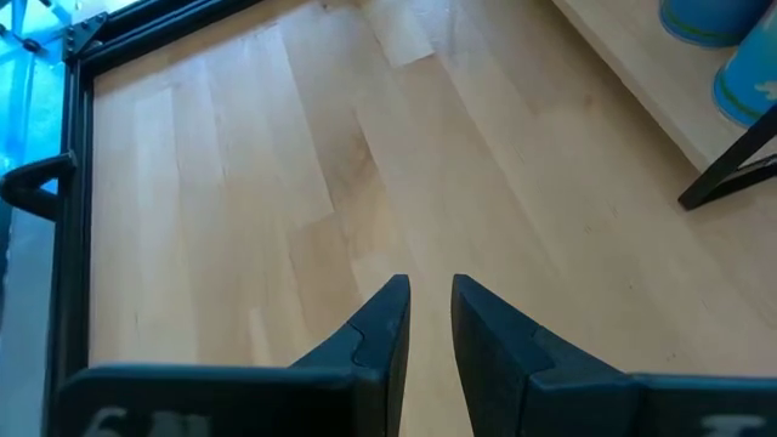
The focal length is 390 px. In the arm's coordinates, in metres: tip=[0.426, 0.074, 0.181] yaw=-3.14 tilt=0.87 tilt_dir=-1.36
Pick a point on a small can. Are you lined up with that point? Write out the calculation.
Small can: pixel (710, 23)
Going straight down, the gripper lands at: (473, 374)
Gap right in the image ≈ 0.181 m
Gap up in the image ≈ 0.205 m
Image right, in the arm's axes = (cos(yaw), sin(yaw)) = (cos(-3.14), sin(-3.14)) = (-1.000, -0.002)
Image up, in the arm's axes = (-sin(yaw), cos(yaw)) = (0.002, -1.000)
Move = gap right × image right + gap up × image up = 0.181 × (-1.000, -0.002) + 0.205 × (0.002, -1.000) = (-0.181, -0.205) m
New position = tip + move = (0.426, 0.074) + (-0.181, -0.205) = (0.245, -0.131) m
Length of the move = √((-0.181)² + (-0.205)²) = 0.273 m
Lined up (within 0.02 m)? 0.273 ≥ 0.02, so no
